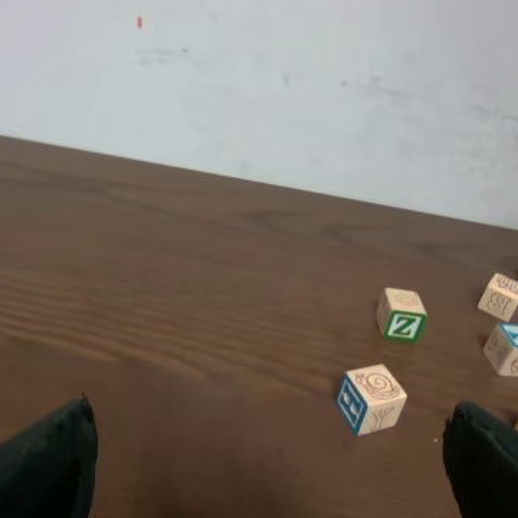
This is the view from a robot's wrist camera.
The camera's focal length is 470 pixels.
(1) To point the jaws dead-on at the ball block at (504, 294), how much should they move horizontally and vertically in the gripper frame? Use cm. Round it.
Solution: It's 21 cm right and 14 cm down in the gripper's frame.
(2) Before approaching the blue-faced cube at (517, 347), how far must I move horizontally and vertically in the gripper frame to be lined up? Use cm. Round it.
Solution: Move 18 cm right and 14 cm down.
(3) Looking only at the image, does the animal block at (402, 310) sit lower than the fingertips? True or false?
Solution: False.
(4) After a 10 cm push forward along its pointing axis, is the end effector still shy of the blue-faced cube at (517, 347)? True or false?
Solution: True.
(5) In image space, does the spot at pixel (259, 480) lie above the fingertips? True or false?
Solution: False.
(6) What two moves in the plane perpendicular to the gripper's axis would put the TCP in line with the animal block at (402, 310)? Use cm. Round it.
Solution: You'd move 10 cm right and 13 cm down.
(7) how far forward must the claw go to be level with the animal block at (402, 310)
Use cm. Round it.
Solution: 24 cm.
